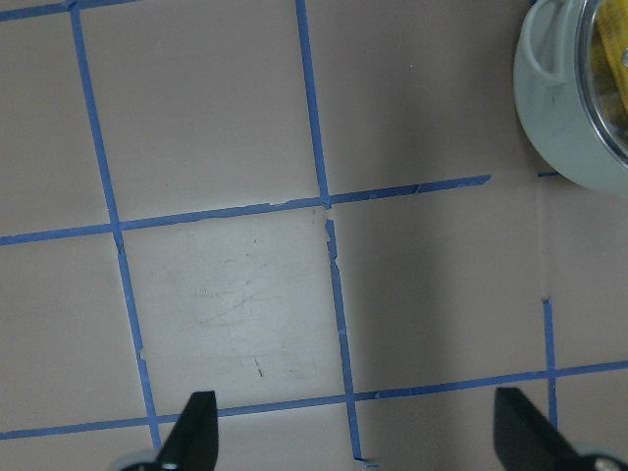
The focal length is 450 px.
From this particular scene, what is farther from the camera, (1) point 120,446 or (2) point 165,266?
(1) point 120,446

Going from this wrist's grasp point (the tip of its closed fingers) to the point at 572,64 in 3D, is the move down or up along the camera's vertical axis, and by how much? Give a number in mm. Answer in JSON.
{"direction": "up", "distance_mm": 194}

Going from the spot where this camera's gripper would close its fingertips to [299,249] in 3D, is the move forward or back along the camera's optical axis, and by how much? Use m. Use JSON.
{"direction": "forward", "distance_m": 0.354}

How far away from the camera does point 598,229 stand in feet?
1.68

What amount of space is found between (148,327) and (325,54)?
1.196 feet

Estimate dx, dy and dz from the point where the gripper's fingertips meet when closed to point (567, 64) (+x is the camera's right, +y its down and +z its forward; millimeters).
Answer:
(187, -195, 201)

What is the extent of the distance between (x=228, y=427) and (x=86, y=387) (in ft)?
0.57

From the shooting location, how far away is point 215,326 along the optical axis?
0.53m

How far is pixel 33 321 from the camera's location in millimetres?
528

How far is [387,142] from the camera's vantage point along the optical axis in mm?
496

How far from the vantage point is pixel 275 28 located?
47.8 centimetres

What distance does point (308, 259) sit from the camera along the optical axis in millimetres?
516

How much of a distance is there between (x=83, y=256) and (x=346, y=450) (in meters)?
0.39

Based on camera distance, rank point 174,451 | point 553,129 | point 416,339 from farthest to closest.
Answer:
point 416,339 → point 553,129 → point 174,451

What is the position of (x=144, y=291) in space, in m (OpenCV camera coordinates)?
(-0.197, 0.063, 0.522)

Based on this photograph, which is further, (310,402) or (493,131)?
(310,402)

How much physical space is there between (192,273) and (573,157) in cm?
40.5

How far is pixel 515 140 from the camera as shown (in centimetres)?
49.5

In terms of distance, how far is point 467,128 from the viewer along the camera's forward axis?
1.619 feet

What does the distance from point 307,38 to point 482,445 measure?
1.686 ft

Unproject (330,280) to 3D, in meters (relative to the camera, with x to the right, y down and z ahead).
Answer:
(0.015, 0.049, 0.520)

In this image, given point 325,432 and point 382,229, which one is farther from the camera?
point 325,432

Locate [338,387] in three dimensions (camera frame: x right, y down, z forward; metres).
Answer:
(0.025, 0.178, 0.540)

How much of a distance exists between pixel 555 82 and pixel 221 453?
1.743 feet

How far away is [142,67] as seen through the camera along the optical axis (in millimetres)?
484

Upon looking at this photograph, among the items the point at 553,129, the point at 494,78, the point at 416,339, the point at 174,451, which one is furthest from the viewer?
the point at 416,339

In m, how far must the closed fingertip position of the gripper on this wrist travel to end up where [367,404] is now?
0.41
